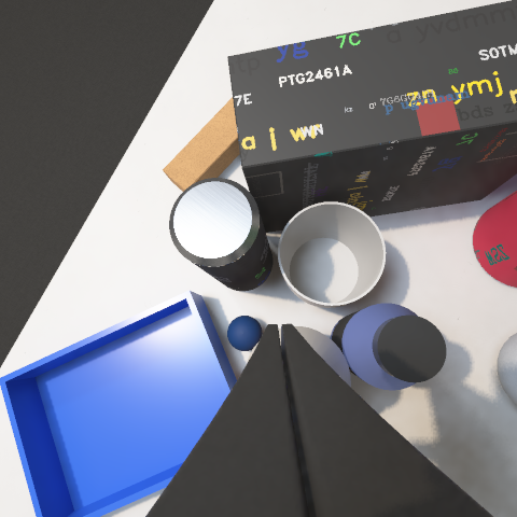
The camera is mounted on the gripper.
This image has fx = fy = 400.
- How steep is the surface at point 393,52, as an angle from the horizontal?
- About 0 degrees.
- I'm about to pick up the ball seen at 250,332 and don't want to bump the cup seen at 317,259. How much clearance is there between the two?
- About 38 mm.
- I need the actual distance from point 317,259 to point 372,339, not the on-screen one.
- About 146 mm.
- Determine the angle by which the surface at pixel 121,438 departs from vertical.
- About 90 degrees.
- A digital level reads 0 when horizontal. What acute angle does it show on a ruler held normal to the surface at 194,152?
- About 90 degrees.
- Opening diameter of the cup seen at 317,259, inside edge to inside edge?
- About 68 mm.
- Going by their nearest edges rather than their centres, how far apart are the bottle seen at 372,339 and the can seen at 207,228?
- About 69 mm.
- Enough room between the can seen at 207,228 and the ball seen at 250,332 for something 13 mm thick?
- Yep.
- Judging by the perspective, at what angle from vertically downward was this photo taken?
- About 12 degrees.
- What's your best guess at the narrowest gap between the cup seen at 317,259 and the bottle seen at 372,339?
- About 7 mm.
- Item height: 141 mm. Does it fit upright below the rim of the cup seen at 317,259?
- Nope.
